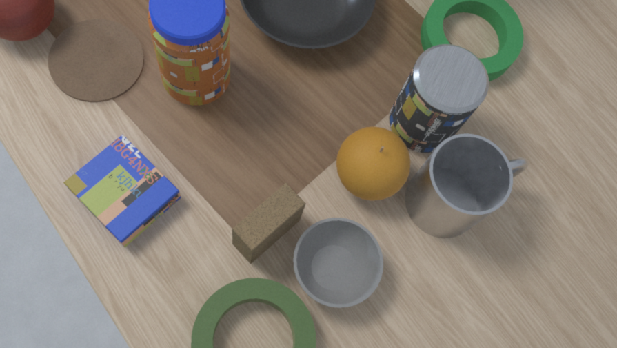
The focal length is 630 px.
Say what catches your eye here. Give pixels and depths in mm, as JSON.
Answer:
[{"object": "can", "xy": [438, 97], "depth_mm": 587}, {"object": "jar", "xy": [191, 47], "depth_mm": 566}, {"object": "coaster", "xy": [96, 60], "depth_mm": 677}, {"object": "mug", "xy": [462, 183], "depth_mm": 677}]

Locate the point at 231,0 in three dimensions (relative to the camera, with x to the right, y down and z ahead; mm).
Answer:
(-88, -200, 726)

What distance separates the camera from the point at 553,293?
65.1 cm

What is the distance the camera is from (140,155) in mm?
625

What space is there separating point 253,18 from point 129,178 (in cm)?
22.0

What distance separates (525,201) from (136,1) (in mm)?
487

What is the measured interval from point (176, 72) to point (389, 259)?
28.4cm

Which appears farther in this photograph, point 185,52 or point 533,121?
point 533,121

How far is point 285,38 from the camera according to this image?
0.70 meters

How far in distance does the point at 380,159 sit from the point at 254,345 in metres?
0.21

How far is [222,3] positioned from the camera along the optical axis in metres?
0.56

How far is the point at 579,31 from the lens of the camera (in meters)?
0.77

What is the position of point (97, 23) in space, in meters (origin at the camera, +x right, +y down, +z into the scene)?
(-0.232, -0.166, 0.693)

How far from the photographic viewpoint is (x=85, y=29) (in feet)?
2.26

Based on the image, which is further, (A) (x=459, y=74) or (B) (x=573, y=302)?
(B) (x=573, y=302)

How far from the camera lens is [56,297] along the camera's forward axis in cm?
129.6

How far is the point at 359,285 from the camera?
621mm

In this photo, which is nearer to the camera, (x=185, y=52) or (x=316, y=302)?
(x=185, y=52)
